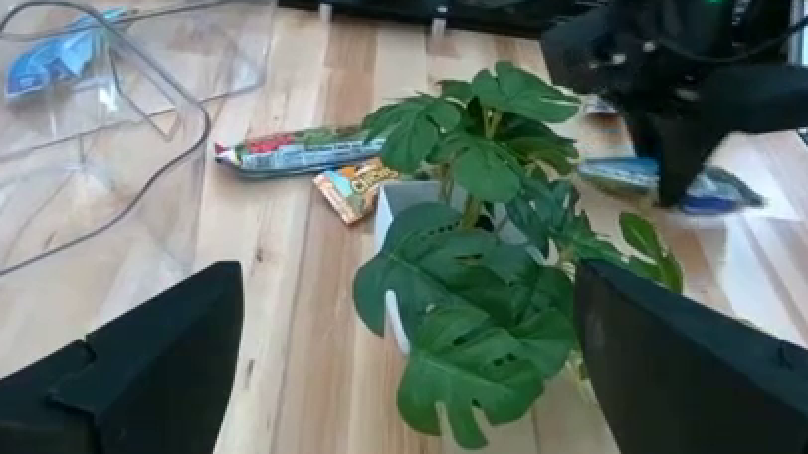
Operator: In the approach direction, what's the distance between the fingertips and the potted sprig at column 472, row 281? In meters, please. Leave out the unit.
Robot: 0.118
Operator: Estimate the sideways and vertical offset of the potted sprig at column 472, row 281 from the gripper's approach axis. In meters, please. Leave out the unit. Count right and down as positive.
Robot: (0.033, 0.063)
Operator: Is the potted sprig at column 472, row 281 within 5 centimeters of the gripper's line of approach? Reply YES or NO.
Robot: NO.
